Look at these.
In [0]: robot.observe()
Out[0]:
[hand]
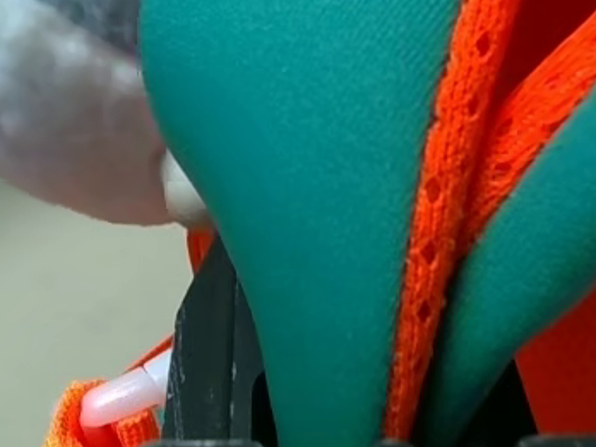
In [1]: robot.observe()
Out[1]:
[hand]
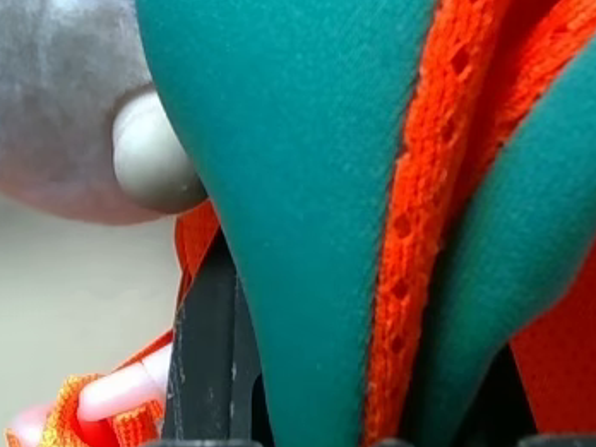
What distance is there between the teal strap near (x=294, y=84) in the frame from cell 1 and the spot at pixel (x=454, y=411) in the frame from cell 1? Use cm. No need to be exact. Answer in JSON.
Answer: {"result_cm": 4}
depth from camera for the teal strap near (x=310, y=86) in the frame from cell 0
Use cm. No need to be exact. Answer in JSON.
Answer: {"result_cm": 6}
